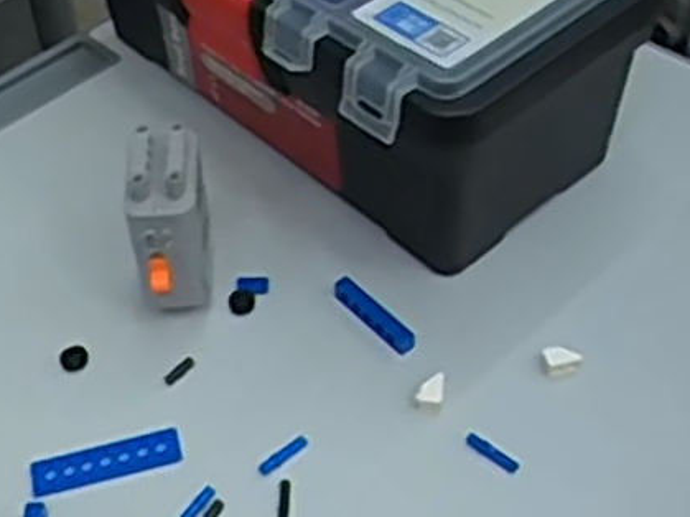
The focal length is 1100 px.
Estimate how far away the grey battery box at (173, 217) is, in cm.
51.0
